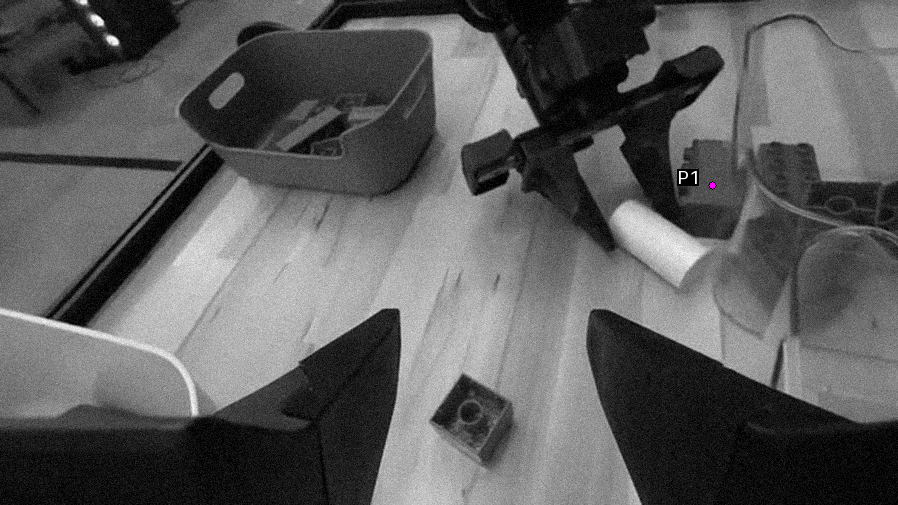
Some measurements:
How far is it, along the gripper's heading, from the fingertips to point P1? 196 millimeters
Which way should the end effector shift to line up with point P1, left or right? Right
